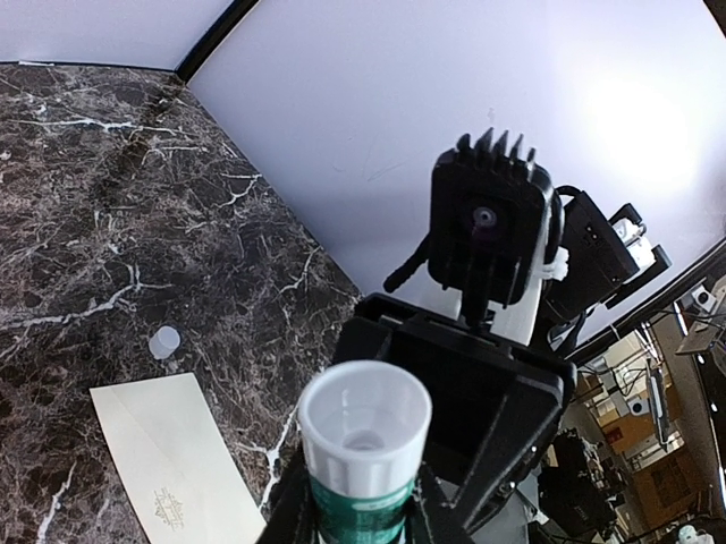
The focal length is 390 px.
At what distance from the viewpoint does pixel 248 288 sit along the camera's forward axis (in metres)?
0.488

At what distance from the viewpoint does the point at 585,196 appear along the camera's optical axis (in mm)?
181

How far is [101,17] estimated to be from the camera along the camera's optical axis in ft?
1.382

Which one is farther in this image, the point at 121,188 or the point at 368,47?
the point at 368,47

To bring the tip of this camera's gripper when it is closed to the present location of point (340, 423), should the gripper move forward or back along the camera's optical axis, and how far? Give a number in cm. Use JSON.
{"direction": "back", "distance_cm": 2.7}

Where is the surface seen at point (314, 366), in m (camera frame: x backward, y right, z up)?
(-0.498, -0.050, -0.122)

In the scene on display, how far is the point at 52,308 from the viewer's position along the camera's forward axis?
0.850 feet

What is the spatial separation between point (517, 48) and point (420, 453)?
2.379 ft

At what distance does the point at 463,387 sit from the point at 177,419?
0.263 m

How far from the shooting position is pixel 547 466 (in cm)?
294.4

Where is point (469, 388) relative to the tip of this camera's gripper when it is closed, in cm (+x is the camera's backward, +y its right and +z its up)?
(-5.0, 4.3, 0.9)

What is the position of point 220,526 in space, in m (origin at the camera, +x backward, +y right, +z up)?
(-0.264, -0.110, -0.210)

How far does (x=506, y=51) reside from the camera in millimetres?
581

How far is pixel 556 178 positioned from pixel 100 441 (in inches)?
29.67

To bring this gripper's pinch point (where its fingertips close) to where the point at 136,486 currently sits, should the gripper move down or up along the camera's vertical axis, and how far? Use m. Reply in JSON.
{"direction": "down", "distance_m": 0.108}

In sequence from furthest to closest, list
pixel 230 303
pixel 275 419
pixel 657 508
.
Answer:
pixel 657 508, pixel 230 303, pixel 275 419

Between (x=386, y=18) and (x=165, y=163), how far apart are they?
18.56 inches

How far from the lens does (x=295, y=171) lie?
76.1 cm

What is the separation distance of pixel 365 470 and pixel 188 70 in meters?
0.884

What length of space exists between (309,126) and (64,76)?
46.0 centimetres

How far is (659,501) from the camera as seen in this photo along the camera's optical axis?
129.42 inches

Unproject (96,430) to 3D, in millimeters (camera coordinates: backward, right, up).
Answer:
(-238, -197, -120)

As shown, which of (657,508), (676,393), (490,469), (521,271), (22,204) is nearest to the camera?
(490,469)

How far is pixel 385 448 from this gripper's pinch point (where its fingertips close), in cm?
3.9

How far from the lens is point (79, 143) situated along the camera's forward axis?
0.375m

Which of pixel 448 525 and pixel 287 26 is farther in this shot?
pixel 287 26
